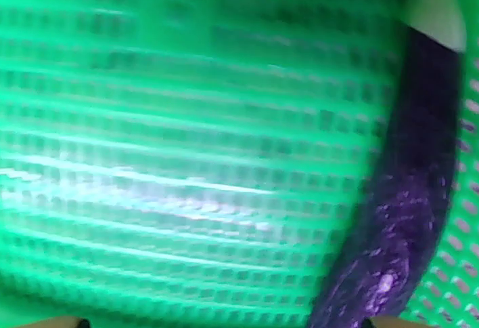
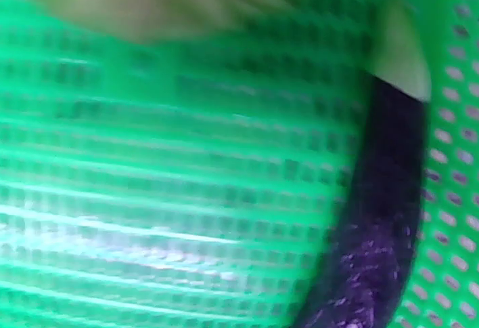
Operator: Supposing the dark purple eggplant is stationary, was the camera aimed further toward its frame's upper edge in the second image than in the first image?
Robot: yes
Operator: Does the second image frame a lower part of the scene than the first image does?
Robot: no
